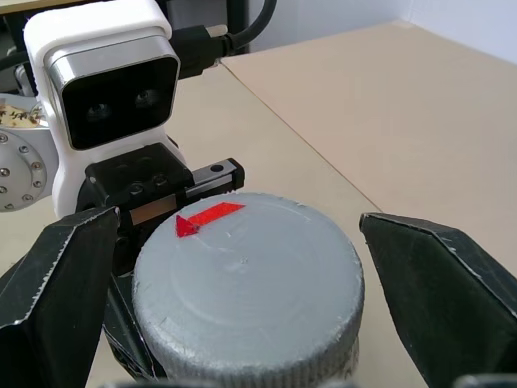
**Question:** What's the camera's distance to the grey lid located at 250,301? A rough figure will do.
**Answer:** It's about 8 centimetres away.

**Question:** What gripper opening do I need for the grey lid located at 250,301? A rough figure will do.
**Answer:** Looks like 5 centimetres.

